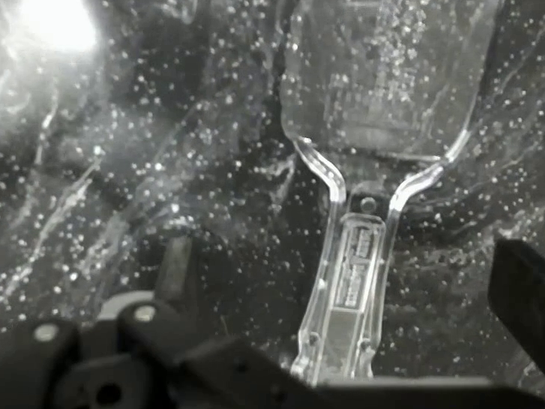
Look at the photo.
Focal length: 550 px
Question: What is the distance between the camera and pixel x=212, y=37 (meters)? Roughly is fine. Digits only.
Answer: 0.15

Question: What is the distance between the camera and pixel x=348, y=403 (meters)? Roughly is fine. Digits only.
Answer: 0.09

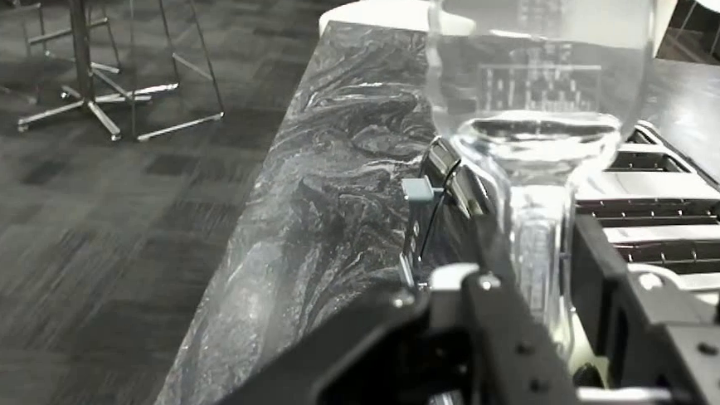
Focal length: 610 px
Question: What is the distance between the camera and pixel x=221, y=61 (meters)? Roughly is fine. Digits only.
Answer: 3.84

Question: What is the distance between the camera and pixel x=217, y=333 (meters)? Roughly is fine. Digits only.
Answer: 0.53

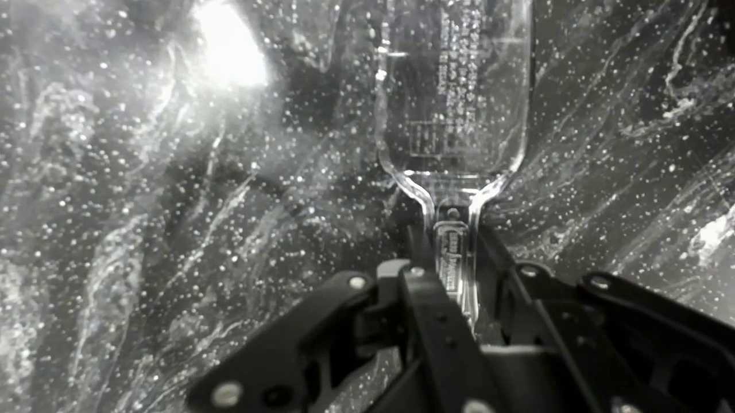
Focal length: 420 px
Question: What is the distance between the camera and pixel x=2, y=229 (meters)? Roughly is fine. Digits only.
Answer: 0.17

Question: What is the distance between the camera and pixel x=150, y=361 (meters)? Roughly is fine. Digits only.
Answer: 0.18

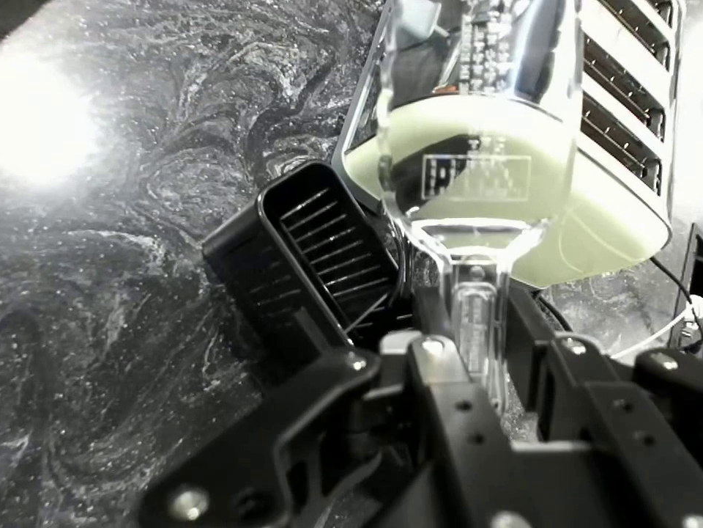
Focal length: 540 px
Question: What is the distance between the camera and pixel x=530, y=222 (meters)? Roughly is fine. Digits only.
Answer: 0.16

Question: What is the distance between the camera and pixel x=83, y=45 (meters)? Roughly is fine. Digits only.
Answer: 0.38

